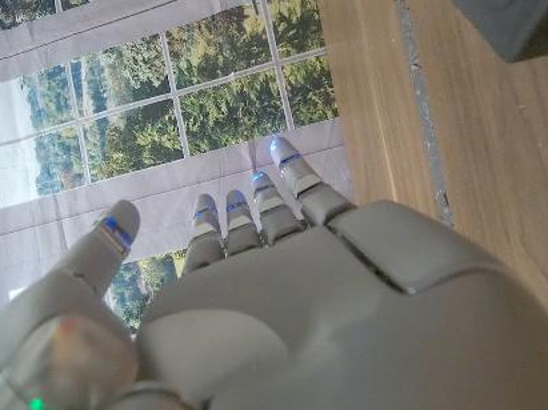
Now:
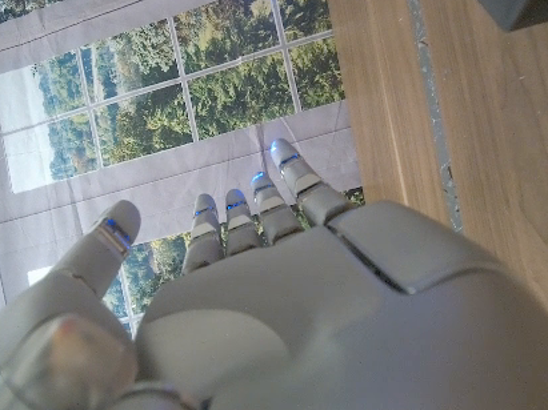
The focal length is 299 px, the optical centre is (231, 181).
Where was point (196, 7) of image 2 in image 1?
[189, 22]
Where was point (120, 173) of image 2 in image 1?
[108, 189]
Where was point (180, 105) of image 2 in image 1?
[171, 120]
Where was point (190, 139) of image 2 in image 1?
[180, 155]
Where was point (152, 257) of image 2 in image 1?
[140, 277]
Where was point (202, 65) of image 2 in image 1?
[193, 81]
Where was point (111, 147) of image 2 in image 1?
[99, 162]
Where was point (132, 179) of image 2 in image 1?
[121, 195]
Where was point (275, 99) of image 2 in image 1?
[267, 115]
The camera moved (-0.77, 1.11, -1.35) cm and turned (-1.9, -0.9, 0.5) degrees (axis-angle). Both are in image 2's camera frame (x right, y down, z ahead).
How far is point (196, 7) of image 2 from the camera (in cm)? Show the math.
Same point in image 1: (189, 22)
Lens distortion: small, but non-square pixels can throw off triangulation
Estimated depth ≈ 57.7 cm
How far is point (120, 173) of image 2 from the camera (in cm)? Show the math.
Same point in image 1: (108, 189)
Lens distortion: small
Corrected for the turn = (108, 189) rotated by (1.9, 0.9, -0.5) degrees = (114, 180)
Parallax in y = 180 − 173 = 7 px, too small to triangulate
Estimated depth ≈ 58.5 cm
